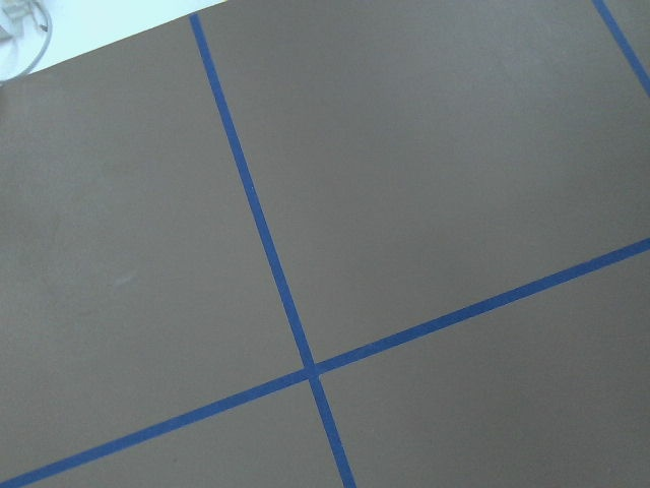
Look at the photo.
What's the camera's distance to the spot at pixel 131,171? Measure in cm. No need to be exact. Close to 48 cm.
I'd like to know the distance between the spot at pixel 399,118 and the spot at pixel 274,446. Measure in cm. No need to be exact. roughly 33 cm
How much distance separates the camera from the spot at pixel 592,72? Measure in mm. Roughly 469 mm.
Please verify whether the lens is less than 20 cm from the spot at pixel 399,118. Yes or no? No.
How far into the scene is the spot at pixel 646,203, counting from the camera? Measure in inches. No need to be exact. It's roughly 17 in from the lens.
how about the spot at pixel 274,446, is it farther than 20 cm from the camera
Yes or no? Yes.
